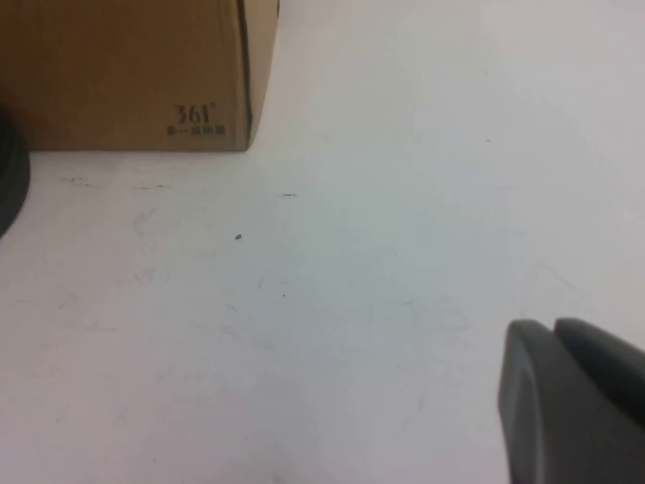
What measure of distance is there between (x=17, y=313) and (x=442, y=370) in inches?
7.93

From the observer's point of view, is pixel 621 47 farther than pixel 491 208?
Yes

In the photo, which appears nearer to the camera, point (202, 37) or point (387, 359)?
point (387, 359)

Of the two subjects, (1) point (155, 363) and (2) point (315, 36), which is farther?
(2) point (315, 36)

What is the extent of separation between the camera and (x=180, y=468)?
23.3cm

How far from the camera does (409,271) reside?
31.8 centimetres

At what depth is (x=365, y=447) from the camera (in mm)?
241

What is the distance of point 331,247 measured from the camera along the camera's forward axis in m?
0.330

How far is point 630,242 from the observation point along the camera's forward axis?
13.33 inches

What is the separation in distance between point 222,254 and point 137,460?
12.0cm

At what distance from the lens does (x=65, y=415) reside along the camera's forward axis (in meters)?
0.250

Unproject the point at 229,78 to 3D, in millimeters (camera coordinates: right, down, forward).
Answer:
(-55, -96, 359)

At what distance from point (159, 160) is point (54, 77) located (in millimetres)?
76

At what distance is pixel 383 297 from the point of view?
0.994ft

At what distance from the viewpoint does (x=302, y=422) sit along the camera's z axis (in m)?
0.249

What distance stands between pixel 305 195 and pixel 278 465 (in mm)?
174

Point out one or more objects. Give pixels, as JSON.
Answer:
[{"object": "shoe", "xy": [9, 171]}]

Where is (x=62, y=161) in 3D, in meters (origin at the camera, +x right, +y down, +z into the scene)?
(-0.166, -0.051, 0.388)
